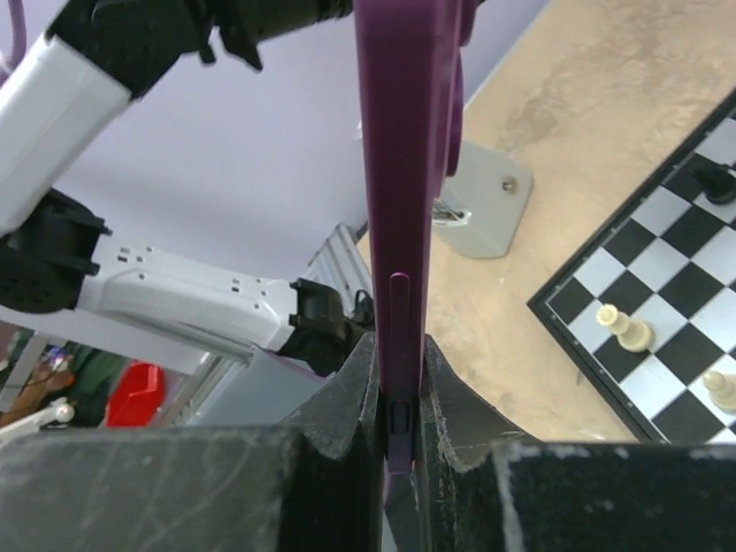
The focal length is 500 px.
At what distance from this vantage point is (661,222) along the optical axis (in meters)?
0.397

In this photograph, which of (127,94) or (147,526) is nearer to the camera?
(147,526)

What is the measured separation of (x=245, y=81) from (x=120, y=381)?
3.755ft

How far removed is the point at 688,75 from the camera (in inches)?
17.95

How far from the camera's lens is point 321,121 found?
0.754 meters

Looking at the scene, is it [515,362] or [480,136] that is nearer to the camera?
[515,362]

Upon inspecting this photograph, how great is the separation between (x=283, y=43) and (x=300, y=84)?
0.058 metres

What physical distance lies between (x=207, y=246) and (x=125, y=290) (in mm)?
356

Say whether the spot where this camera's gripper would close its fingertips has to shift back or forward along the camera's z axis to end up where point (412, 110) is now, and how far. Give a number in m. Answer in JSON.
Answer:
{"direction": "back", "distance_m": 0.089}

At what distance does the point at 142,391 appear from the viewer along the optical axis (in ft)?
4.262

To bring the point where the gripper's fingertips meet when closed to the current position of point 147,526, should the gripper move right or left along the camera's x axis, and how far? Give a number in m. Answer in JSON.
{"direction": "left", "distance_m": 0.023}

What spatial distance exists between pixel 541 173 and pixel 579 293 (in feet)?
0.591

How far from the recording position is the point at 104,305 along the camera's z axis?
1.590 ft

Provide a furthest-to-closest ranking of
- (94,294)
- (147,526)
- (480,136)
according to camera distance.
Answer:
1. (480,136)
2. (94,294)
3. (147,526)

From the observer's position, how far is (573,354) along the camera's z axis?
41.6 centimetres

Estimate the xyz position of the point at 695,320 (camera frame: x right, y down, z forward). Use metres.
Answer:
(0.240, 0.032, 0.347)

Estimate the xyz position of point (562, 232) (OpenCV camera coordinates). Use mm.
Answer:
(199, -44, 497)

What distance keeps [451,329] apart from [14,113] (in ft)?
1.412

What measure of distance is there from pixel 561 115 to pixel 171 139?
1.710 feet

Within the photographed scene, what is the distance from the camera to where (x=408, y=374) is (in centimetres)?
10.1

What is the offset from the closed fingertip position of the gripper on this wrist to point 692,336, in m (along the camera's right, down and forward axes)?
(0.228, 0.016, 0.197)

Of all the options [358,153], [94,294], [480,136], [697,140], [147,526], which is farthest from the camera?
[358,153]

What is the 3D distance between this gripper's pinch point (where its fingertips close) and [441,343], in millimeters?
416

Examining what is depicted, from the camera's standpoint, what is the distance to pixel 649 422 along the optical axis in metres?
0.345

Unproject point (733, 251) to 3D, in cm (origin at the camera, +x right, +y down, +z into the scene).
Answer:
(26.8, -1.8, 34.5)

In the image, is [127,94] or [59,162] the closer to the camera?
[127,94]

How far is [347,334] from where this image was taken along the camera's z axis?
589mm
